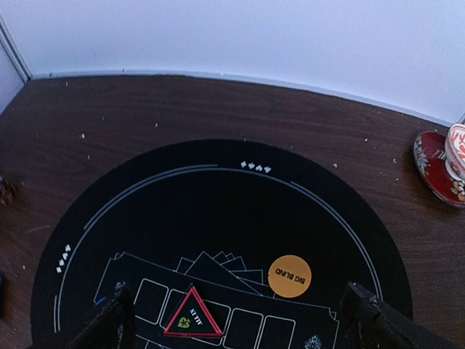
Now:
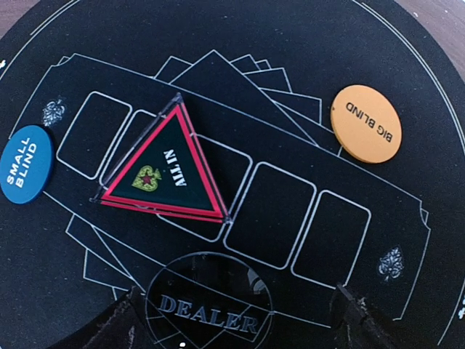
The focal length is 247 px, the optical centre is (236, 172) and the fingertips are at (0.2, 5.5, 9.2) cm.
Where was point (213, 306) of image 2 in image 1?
out of view
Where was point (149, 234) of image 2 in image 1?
[188, 346]
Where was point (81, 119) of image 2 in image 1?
[141, 294]
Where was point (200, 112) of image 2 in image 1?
[202, 288]
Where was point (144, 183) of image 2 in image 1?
[183, 325]
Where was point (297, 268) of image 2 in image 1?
out of view
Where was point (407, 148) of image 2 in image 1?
[315, 283]
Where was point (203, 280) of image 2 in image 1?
out of view
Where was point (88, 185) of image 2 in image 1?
[154, 327]
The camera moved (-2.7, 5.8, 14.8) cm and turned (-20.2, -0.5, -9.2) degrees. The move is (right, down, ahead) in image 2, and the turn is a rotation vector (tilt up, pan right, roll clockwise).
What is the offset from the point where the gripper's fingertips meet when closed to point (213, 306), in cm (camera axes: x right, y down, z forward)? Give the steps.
In image 1: out of view, so can't triangulate
Depth ≈ 10.6 cm
Right of the camera ≈ -1.1 cm
Down from the camera ≈ 6.4 cm
Offset = (right, down, depth) − fingertips = (-1.1, 6.4, 10.6) − (0.2, 5.5, 9.2) = (-1.3, 0.9, 1.4) cm
Would the fingertips close on that exact spot? maybe
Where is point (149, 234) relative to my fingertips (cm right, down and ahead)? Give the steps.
In image 1: (188, 346)
Lens distortion: too large to triangulate
Depth ≈ 11.1 cm
Right of the camera ≈ -4.2 cm
Down from the camera ≈ 3.0 cm
Offset = (right, down, depth) − fingertips = (-4.2, 3.0, 11.1) − (0.2, 5.5, 9.2) = (-4.4, -2.5, 1.9) cm
Would the fingertips close on that exact spot? no
